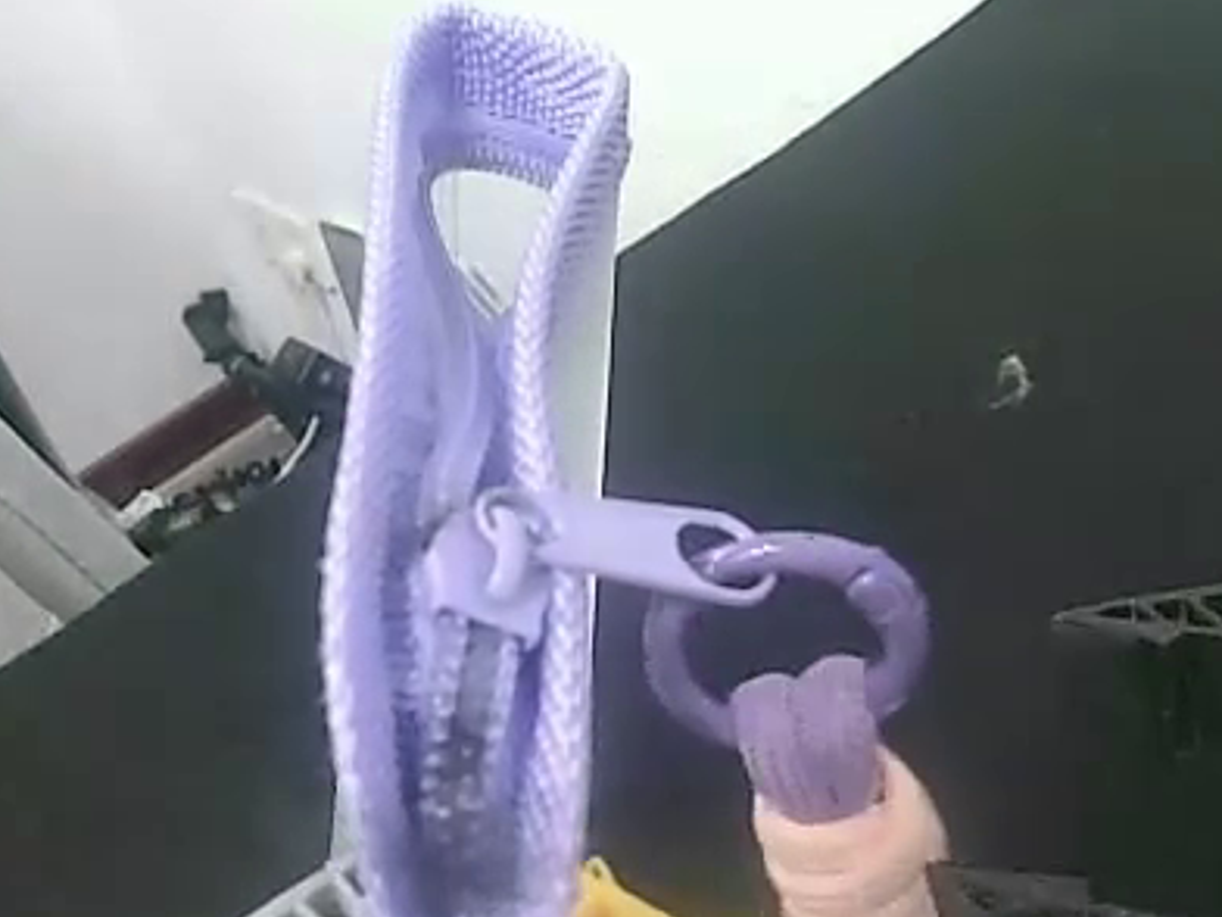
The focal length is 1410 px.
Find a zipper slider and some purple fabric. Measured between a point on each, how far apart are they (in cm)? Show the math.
Zipper slider: pixel (494, 559), depth ≈ 11.2 cm
Purple fabric: pixel (459, 715), depth ≈ 11.2 cm
Difference across the image ≈ 1.3 cm
Depth difference = 11.2 - 11.2 = 0.0 cm
Distance = √(difference across the image² + depth difference²) = √(1.3² + 0.0²) = 1.3 cm
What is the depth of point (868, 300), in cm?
48.1
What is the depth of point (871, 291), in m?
0.485
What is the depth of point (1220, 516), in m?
0.370
